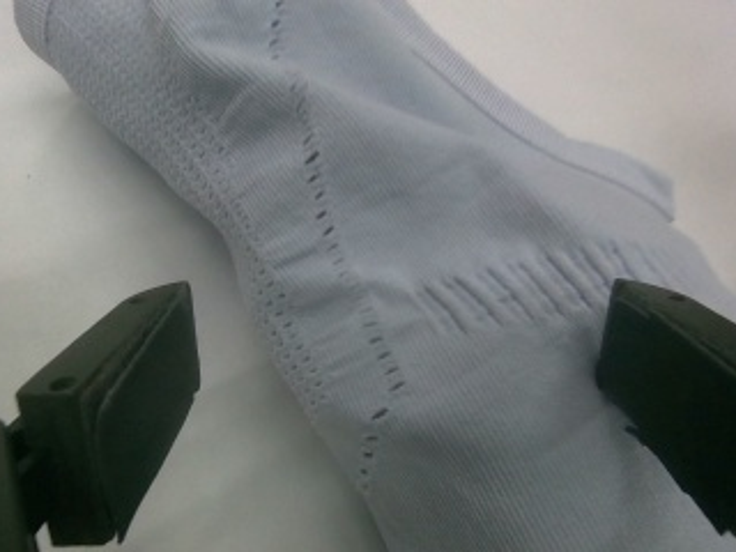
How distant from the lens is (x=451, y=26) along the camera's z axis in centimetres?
24.1

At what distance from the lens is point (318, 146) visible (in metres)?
0.114

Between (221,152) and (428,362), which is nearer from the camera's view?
(428,362)

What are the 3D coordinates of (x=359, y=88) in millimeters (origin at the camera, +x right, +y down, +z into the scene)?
(-2, -46, 123)

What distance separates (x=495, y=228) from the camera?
0.310 feet

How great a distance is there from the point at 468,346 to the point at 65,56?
127mm

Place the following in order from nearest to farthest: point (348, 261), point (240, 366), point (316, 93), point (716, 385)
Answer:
point (716, 385) < point (348, 261) < point (316, 93) < point (240, 366)

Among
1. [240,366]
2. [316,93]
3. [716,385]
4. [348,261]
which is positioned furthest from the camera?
[240,366]

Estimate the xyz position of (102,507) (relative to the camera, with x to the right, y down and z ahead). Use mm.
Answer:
(-34, 30, 63)

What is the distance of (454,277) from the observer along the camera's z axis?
91 mm

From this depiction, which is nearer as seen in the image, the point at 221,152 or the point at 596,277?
the point at 596,277

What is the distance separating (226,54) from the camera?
11.2cm

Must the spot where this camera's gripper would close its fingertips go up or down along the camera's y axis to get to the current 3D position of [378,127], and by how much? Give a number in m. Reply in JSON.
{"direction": "up", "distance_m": 0.042}

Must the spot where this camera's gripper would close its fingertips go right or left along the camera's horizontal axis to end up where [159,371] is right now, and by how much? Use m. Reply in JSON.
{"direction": "left", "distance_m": 0.039}

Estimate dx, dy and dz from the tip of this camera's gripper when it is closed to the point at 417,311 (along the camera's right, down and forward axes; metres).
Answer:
(0.003, -0.001, -0.025)

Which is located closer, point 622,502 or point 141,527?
point 622,502

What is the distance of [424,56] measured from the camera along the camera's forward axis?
0.450 ft

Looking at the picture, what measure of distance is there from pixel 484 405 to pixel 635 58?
0.283 meters

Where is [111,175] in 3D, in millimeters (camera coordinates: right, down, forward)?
(-80, -31, 153)

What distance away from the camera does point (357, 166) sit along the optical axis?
11.5 centimetres

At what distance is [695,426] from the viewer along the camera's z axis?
7.2cm

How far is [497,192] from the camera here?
9.6cm

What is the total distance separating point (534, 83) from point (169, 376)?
22.7 cm

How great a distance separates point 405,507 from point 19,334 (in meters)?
0.108

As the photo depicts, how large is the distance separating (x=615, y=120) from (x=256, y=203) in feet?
0.705

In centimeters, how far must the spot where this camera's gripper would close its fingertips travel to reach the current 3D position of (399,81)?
5.8

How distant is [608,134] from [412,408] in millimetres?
218
